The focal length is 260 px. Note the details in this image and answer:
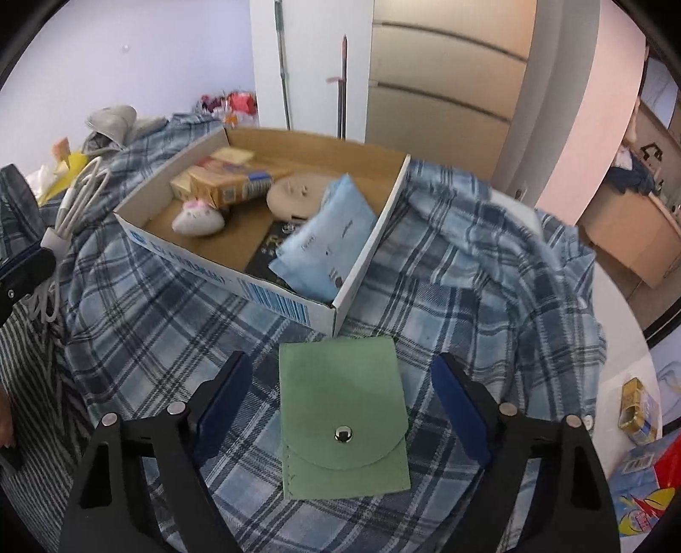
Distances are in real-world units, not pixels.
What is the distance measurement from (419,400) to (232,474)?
0.119 m

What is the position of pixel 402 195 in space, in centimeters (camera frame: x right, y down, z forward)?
(6.5, -9.1, 25.3)

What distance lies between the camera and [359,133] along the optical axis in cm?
137.0

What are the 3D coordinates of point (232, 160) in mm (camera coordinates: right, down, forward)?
(-117, -134, 245)

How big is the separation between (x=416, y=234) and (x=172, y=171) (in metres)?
0.270

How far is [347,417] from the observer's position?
5.13 inches

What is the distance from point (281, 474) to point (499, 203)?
34.8 cm

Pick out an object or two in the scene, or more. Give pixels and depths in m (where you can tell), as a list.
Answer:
- blue tissue pack (328, 243): 0.143 m
- yellow carton (636, 404)
- green snap pouch (341, 421): 0.129 m
- white plush (198, 219): 0.192 m
- blue plaid cloth (468, 277): 0.189 m

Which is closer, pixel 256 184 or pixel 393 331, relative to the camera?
pixel 393 331

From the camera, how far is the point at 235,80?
7.398 feet

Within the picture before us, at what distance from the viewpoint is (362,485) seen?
4.31 inches

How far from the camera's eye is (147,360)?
0.477 ft

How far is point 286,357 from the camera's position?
0.490 feet

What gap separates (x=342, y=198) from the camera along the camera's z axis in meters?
0.154

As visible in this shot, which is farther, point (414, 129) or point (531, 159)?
point (531, 159)

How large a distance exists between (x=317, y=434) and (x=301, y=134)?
27.7cm

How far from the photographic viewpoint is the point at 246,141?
0.906 ft

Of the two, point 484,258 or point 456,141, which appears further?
point 456,141
